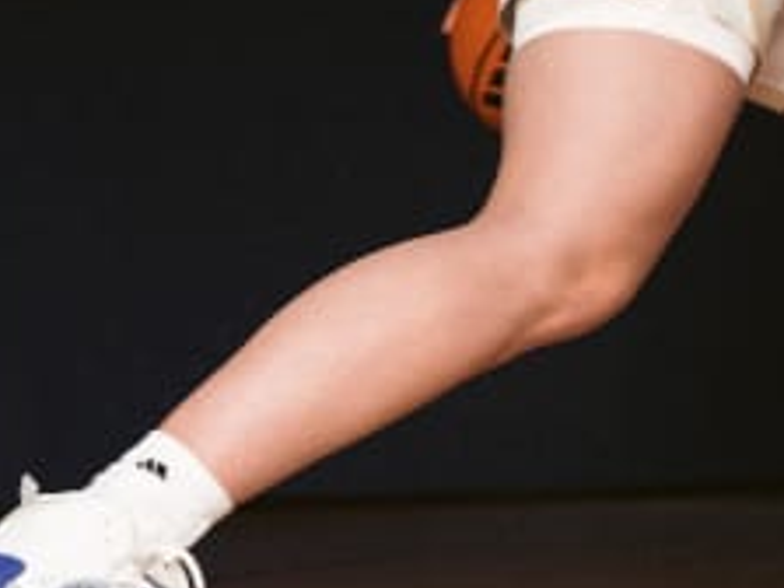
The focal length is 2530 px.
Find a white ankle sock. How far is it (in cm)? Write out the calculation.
Pixel: (162, 491)
Opposite edges: (110, 463), (218, 519)
Size in the image = sqrt((218 - 110)^2 + (519 - 463)^2) = 122 px
Actual size ≈ 10.2 cm
Depth = focal length * actual size / size in the image = 2530 * 10.2 / 122 = 211.5 cm
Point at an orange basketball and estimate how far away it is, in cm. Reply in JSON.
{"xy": [477, 40], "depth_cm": 260.7}
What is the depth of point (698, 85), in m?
2.238
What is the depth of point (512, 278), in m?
2.187
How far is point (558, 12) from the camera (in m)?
2.241
